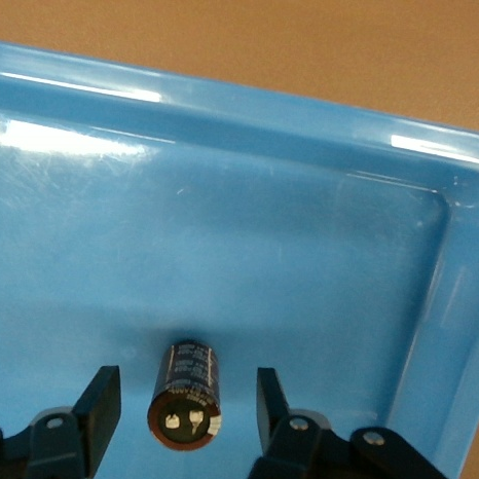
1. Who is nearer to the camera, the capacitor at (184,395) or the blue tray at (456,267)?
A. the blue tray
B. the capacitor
B
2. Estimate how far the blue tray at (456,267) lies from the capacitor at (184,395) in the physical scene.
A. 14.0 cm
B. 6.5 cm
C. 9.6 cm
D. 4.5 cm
A
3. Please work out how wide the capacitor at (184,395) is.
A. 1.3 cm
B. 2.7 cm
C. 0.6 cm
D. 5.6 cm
B
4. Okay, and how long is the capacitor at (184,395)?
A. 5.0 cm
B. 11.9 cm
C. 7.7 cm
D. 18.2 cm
A
